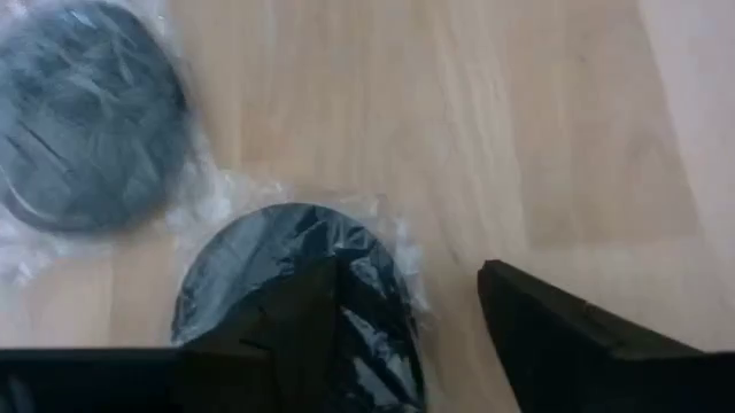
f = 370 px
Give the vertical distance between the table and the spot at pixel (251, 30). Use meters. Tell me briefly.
The spot at pixel (251, 30) is 0.000 m above the table.
